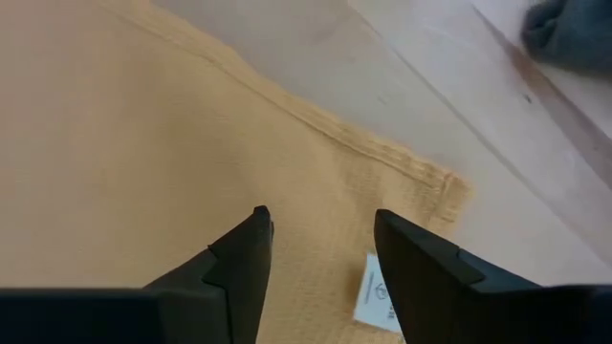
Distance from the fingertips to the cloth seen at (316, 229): 4.1 cm.
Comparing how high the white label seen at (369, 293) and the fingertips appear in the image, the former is lower.
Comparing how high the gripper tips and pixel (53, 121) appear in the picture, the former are lower.
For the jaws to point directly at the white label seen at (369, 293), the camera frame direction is down.
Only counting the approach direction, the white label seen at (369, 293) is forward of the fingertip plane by 2.3 cm.
